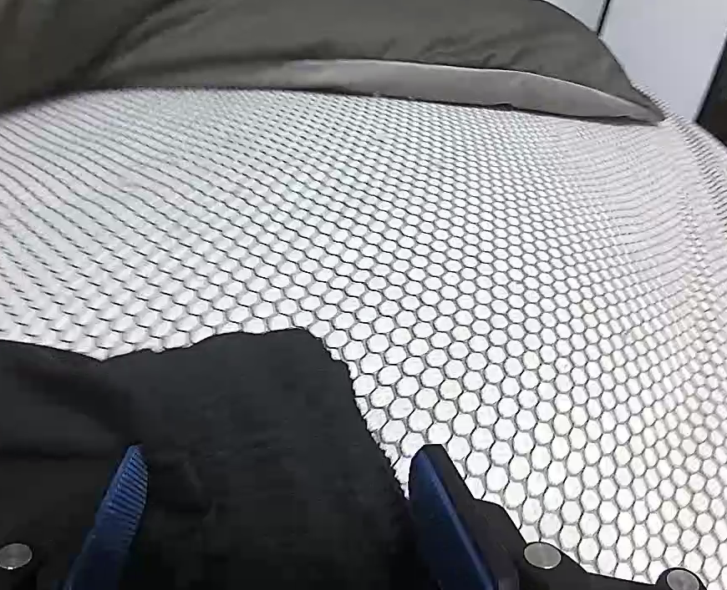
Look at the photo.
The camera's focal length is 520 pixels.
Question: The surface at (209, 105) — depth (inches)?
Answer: 13.3 in.

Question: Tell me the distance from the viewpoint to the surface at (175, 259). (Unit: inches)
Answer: 8.4 in.

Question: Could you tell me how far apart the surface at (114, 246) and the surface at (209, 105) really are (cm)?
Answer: 16.8 cm.

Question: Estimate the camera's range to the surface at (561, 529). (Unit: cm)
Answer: 15.3 cm.

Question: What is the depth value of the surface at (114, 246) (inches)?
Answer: 8.4 in.

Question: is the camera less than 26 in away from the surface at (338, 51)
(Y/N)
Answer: Y.

